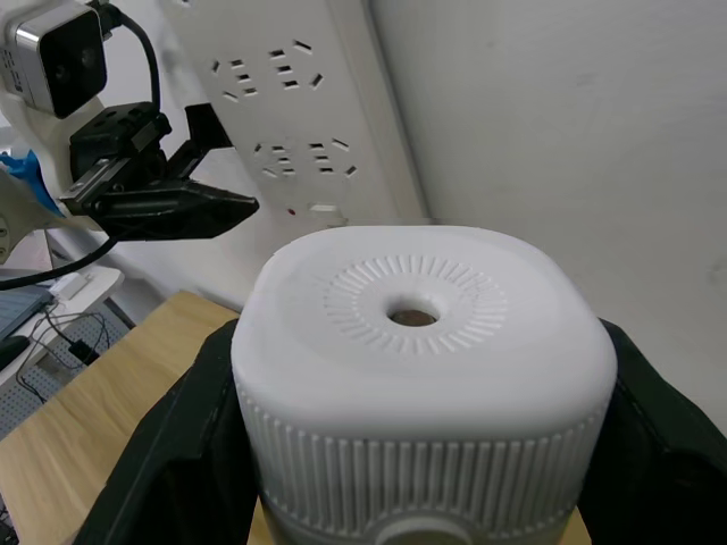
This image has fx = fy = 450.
Q1. Of the two, the surface at x=641, y=49 and the surface at x=261, y=438, which one is farther back?
A1. surface at x=641, y=49

Q2. Of the two, the surface at x=432, y=145 and the surface at x=163, y=156, which one is farther back?
A2. surface at x=163, y=156

Q3. Of the two, the surface at x=58, y=410 and the surface at x=164, y=235, which one is farther back?
A3. surface at x=58, y=410

